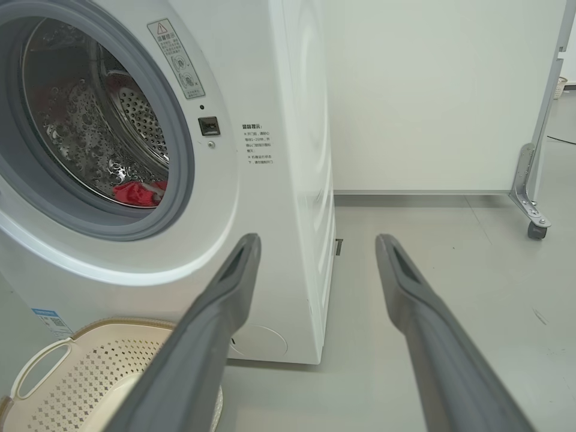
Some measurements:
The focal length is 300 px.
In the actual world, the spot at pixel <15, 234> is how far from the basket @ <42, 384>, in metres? 0.236 metres.
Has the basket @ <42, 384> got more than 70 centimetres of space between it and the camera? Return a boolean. False
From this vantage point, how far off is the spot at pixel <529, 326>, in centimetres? 52.3 centimetres.
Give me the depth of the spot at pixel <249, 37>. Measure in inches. 10.7 inches.
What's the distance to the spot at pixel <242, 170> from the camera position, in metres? 0.334 metres.
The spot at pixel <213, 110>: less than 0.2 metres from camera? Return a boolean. False
